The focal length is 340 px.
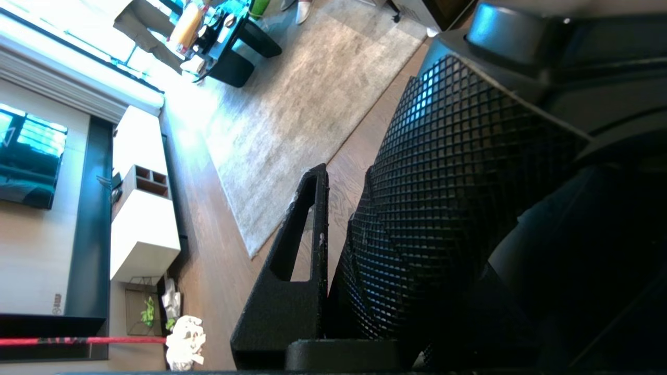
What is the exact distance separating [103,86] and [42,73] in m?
0.51

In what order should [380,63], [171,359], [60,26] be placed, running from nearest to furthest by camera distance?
[380,63]
[171,359]
[60,26]

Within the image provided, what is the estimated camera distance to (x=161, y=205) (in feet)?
8.83

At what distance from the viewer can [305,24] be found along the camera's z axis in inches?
96.66

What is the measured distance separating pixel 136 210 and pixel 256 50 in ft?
4.94

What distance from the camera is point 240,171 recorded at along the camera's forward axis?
244.3 centimetres

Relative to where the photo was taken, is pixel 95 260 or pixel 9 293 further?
pixel 95 260

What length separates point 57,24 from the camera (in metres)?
3.52

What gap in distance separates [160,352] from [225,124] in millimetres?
1783

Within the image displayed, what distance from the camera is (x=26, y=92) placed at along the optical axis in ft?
10.86

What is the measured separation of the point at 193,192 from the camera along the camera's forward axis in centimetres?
284.1

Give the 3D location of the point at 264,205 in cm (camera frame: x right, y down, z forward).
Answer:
(-43.1, 9.6, 212.1)

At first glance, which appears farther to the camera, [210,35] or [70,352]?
[210,35]

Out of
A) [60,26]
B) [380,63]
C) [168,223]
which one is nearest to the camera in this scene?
[380,63]

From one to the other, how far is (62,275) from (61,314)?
0.29m

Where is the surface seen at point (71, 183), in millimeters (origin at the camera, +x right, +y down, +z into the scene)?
(-2217, -63, 2808)

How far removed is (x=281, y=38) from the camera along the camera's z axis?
2.64m

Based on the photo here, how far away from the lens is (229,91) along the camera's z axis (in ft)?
9.82

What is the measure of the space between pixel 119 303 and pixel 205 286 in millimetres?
624

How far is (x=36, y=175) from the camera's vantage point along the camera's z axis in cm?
258.5

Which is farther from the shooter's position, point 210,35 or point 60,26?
point 60,26

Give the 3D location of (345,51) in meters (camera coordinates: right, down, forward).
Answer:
(0.077, -0.855, 2.051)

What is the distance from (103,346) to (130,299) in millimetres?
358
